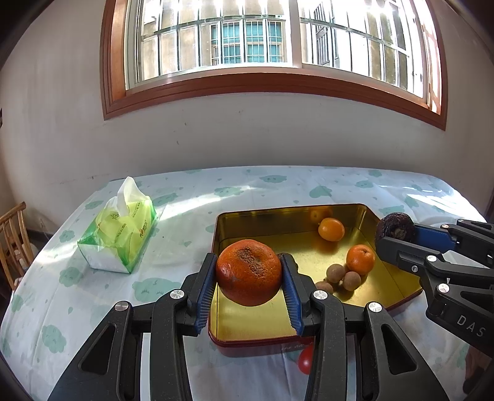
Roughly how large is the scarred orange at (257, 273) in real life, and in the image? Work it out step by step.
Real span: about 3.8 cm
Opposite edges: (215, 273), (282, 273)
Span in pixels = 282 - 215 = 67 px
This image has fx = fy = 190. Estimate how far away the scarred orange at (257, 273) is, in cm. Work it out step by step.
Distance = focal length * real span / span in pixels = 190 * 3.8 / 67 = 10.8 cm
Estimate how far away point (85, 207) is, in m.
0.38
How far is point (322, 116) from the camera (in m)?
0.55
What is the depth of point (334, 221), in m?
0.26
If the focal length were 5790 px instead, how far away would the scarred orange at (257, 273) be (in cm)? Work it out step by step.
Distance = focal length * real span / span in pixels = 5790 * 3.8 / 67 = 328.4 cm
